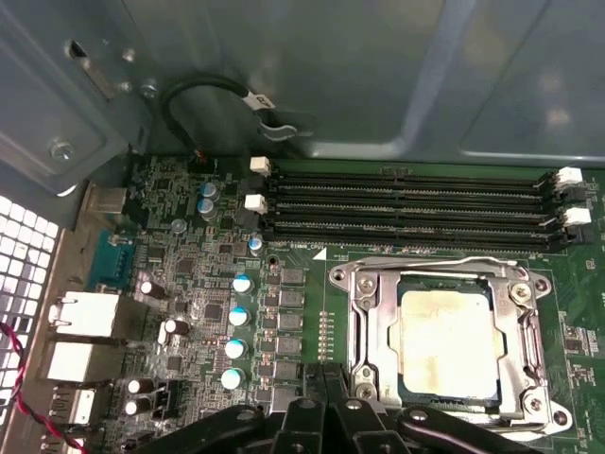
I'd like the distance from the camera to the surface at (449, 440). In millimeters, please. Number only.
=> 95
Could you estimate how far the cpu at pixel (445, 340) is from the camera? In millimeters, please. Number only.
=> 160
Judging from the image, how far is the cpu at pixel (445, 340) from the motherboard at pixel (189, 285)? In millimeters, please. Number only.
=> 119
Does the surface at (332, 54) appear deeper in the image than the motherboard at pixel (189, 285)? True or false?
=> false
